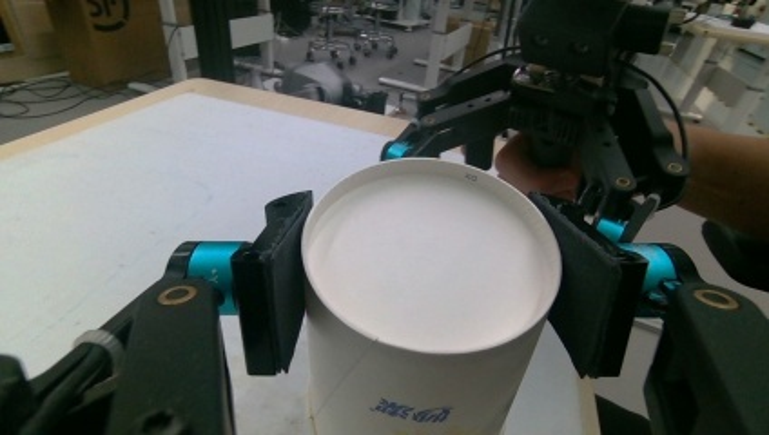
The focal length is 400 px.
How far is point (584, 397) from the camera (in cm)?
22.6
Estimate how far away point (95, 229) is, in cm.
29.7
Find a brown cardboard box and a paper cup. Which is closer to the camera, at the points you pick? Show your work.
Brown cardboard box: pixel (107, 29), depth ≈ 205.1 cm
Paper cup: pixel (430, 254), depth ≈ 9.0 cm
Compare the depths: 9.0 < 205.1
Answer: paper cup
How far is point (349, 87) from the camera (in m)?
2.00
